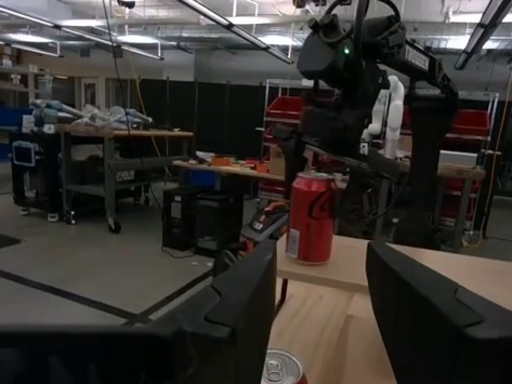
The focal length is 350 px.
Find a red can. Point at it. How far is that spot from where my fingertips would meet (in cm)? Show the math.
Where the fingertips would meet: pixel (325, 259), depth ≈ 11.0 cm
Red can: pixel (313, 198), depth ≈ 47.0 cm
Ahead = object depth - fingertip depth = 47.0 - 11.0 = 36.0 cm
Right of the fingertips ≈ 1.8 cm
Down from the fingertips ≈ -1.8 cm
Total distance = sqrt(ahead^2 + right^2 + down^2) = sqrt(36.0^2 + 1.8^2 + (-1.8)^2) = 36.1 cm
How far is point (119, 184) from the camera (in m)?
3.591
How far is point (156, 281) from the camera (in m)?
2.524
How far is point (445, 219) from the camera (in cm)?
306.3
